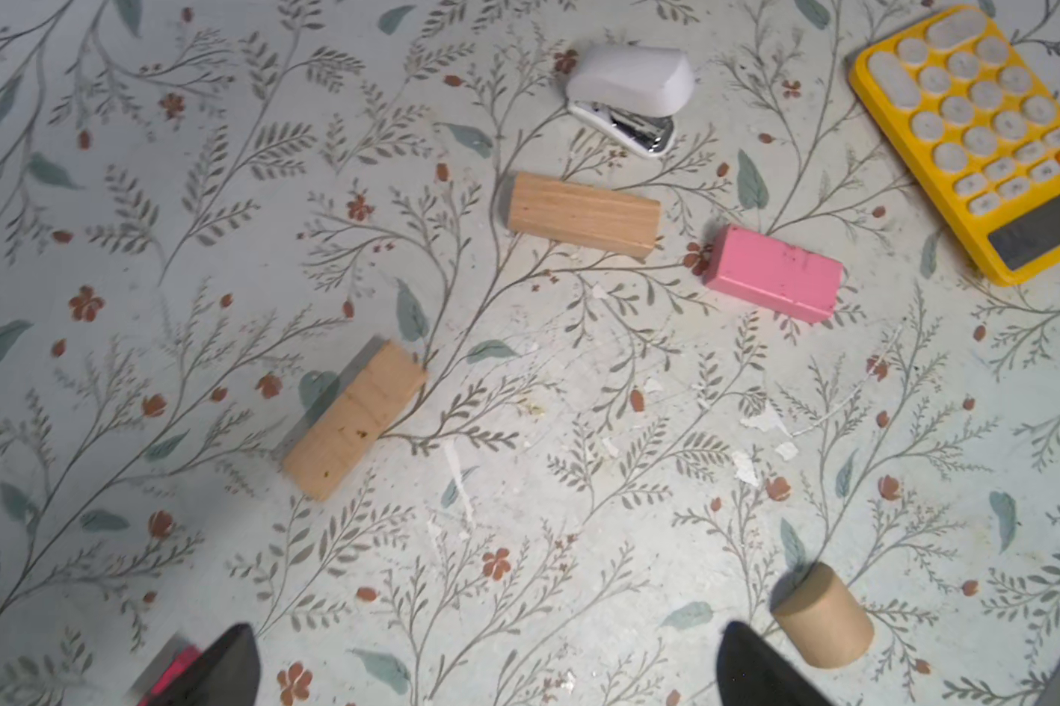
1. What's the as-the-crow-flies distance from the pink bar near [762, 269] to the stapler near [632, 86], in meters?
Best guess: 0.105 m.
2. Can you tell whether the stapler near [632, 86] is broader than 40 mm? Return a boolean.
True
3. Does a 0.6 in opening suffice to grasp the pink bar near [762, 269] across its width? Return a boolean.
False
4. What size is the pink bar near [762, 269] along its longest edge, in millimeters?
It's 63 mm long.
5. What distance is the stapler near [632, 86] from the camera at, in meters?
Approximately 0.239 m.
